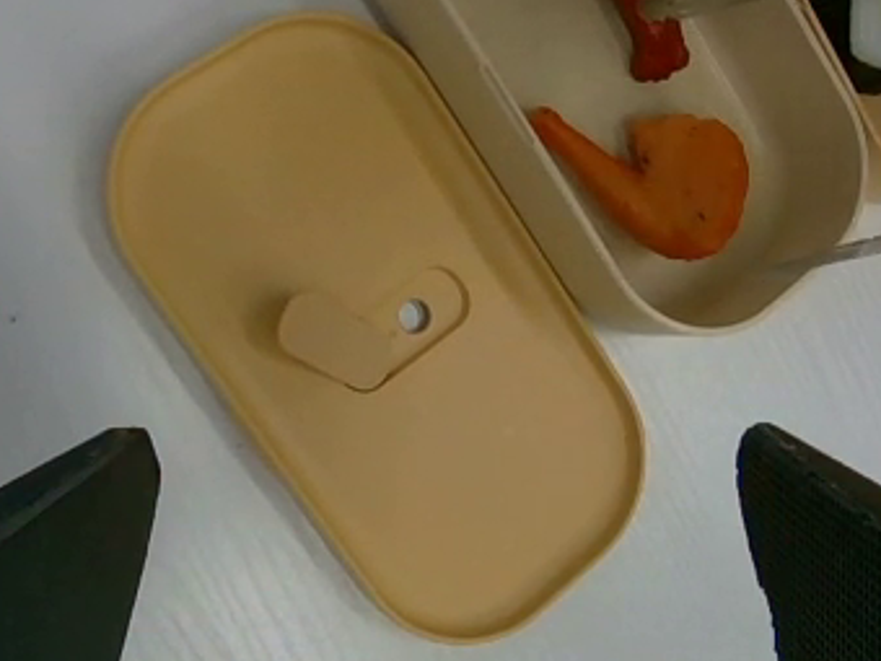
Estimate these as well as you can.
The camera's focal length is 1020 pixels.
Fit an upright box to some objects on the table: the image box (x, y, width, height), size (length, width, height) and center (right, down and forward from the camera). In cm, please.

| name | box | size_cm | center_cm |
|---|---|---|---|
| beige plastic lid | [109, 16, 536, 627] | [18.5, 10.1, 1.5] | [-1.2, 0.1, 29.3] |

